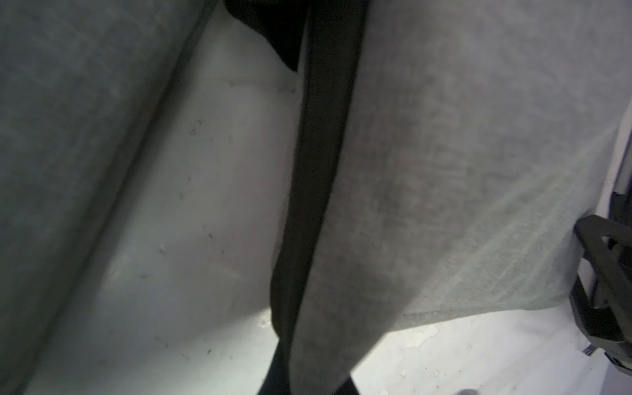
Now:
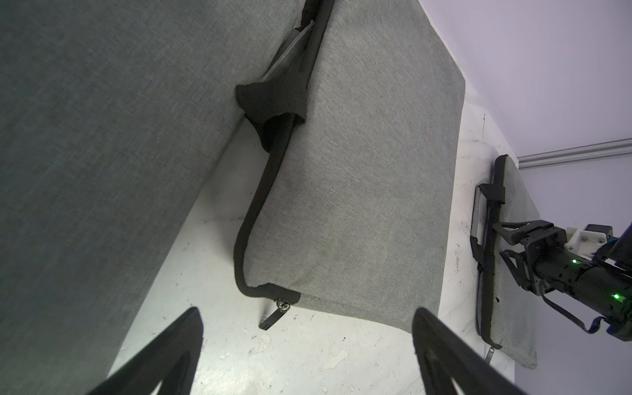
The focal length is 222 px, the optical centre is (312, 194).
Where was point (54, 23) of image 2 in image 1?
out of view
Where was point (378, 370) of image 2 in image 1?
[470, 352]
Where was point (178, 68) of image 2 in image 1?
out of view
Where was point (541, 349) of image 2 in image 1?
out of view
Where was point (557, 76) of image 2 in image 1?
out of view
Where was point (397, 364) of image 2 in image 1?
[493, 347]
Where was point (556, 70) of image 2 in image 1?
out of view
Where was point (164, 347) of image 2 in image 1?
on the gripper
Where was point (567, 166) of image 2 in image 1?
out of view
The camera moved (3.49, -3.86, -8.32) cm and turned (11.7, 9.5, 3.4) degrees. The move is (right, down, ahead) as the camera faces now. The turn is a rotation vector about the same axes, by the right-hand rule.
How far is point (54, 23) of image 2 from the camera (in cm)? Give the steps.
Same point in image 1: out of view, so can't triangulate
Depth by eye ≈ 10.7 cm
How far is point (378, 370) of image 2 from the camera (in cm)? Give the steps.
Same point in image 1: (470, 352)
Lens distortion: small, but non-square pixels can throw off triangulation
Depth by eye ≈ 26.5 cm
